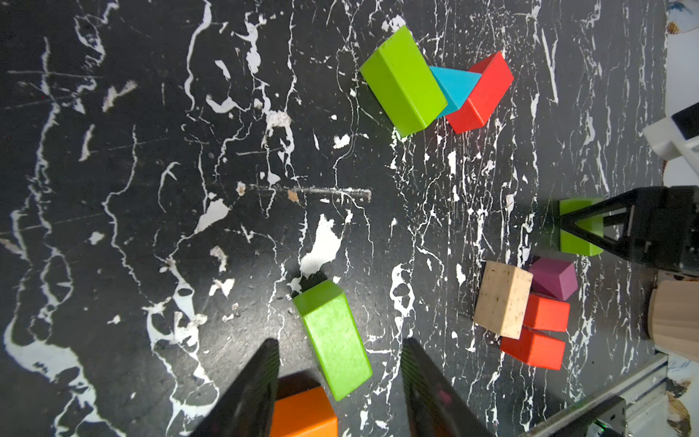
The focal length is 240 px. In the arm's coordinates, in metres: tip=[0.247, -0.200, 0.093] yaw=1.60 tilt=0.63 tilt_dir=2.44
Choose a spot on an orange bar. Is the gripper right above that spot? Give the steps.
Orange bar: pixel (306, 414)
Going straight down, the gripper lands at: (292, 293)
Error right in the image ~ 0.004 m
Error up in the image ~ -0.067 m
Image right, in the arm's axes = (cos(yaw), sin(yaw)) = (cos(1.60), sin(1.60)) = (-0.029, 1.000)
Image up, in the arm's axes = (-sin(yaw), cos(yaw)) = (-1.000, -0.029)
Move = error right * image right + error up * image up = 0.004 * (-0.029, 1.000) + (-0.067) * (-1.000, -0.029) = (0.067, 0.006) m
Goal = tip + move = (0.247, -0.200) + (0.067, 0.006) = (0.314, -0.194) m
Distance to move = sqrt(0.067**2 + 0.006**2) = 0.067 m
Lined up (within 0.02 m)? 0.067 >= 0.02, so no
